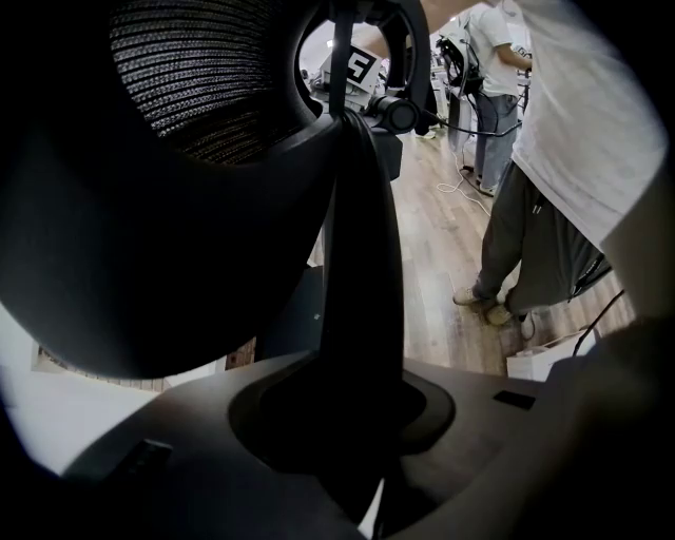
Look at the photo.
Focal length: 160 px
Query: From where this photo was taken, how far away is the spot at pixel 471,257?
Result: roughly 92.7cm
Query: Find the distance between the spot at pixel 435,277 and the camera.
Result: roughly 99.8cm
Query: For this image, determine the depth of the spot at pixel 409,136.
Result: roughly 197.8cm
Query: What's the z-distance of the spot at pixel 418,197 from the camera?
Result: roughly 136.7cm
